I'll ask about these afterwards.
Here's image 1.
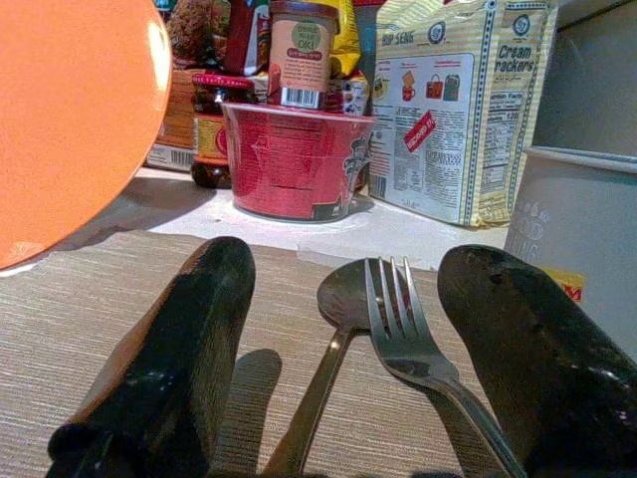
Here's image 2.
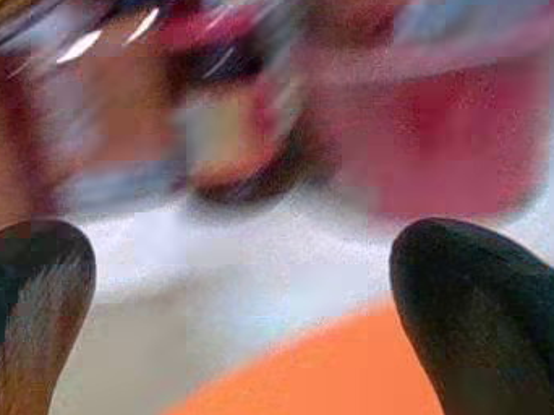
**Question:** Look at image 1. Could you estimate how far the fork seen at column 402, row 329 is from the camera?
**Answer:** 15.6 centimeters

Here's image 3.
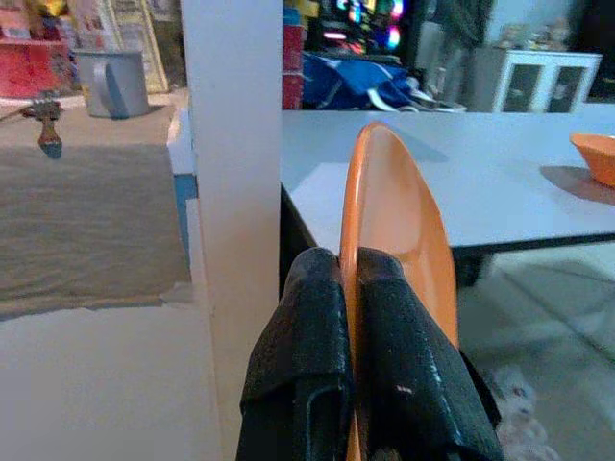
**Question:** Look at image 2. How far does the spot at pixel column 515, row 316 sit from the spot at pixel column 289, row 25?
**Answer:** 31.0 centimeters

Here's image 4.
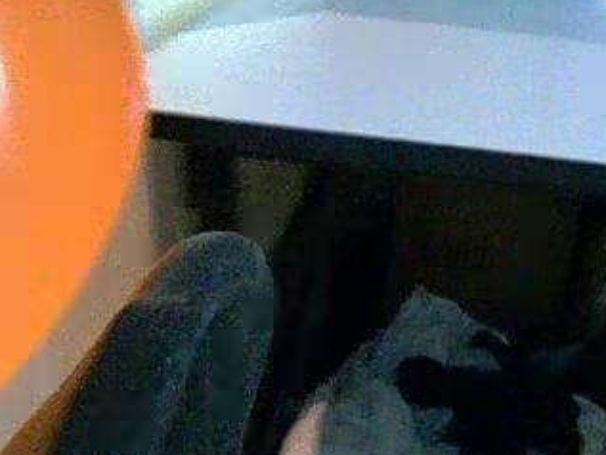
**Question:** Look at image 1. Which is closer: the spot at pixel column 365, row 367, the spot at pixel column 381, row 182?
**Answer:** the spot at pixel column 365, row 367

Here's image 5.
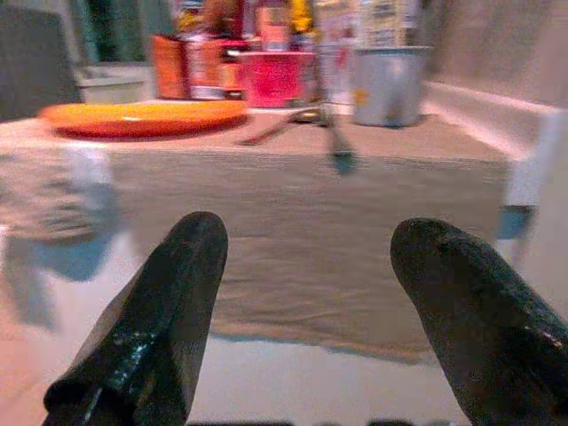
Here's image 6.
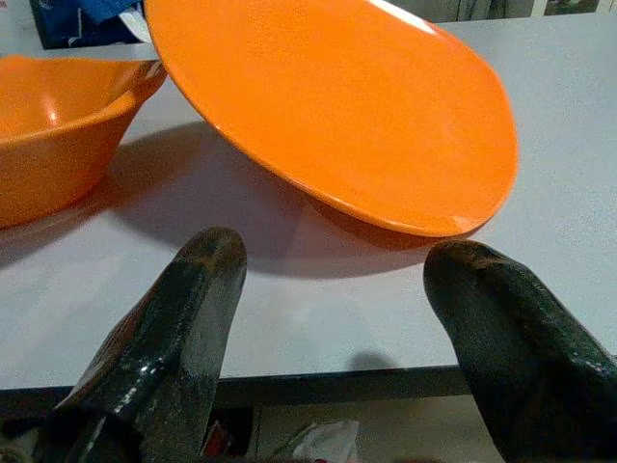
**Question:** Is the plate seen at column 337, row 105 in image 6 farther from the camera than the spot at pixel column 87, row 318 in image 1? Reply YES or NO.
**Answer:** YES

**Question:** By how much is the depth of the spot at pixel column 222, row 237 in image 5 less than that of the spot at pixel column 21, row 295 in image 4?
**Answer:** 14.0 centimeters

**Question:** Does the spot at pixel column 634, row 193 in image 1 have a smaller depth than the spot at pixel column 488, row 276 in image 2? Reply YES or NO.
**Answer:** NO

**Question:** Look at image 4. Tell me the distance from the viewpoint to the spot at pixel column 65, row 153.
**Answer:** 25.9 centimeters

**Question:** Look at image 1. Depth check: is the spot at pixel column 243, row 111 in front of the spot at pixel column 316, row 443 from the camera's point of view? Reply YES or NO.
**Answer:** NO

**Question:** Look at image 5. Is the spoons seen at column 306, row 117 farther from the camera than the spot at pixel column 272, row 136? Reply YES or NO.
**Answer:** YES

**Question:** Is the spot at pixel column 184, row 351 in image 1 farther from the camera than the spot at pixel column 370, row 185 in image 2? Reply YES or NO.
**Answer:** NO

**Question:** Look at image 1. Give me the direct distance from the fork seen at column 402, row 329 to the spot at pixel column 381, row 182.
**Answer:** 27.0 centimeters

